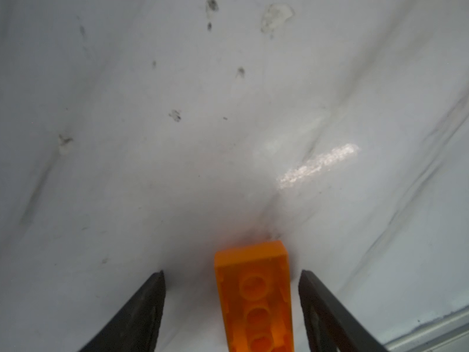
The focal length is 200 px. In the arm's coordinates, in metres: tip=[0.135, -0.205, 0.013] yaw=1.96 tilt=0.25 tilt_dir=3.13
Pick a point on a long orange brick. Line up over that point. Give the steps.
Long orange brick: pixel (254, 298)
Where the gripper would land: (233, 283)
Offset right in the image ≈ 0.007 m
Offset up in the image ≈ 0.004 m
Image right, in the arm's axes = (cos(yaw), sin(yaw)) = (cos(1.96), sin(1.96)) = (-0.379, 0.925)
Image up, in the arm's axes = (-sin(yaw), cos(yaw)) = (-0.925, -0.379)
Move = offset right × image right + offset up × image up = 0.007 × (-0.379, 0.925) + 0.004 × (-0.925, -0.379) = (-0.006, 0.005) m
Goal = tip + move = (0.135, -0.205) + (-0.006, 0.005) = (0.129, -0.200) m
Length of the move = √((-0.006)² + 0.005²) = 0.008 m
Lined up to begin with (within 0.02 m)? 0.008 < 0.02, so yes
